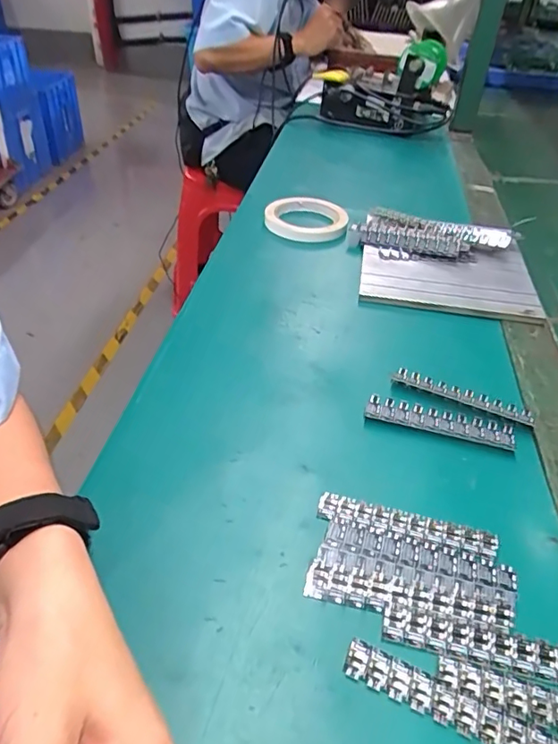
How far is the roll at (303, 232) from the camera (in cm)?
65.6
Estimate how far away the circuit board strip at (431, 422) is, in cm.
39.6
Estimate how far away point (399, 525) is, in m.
0.323
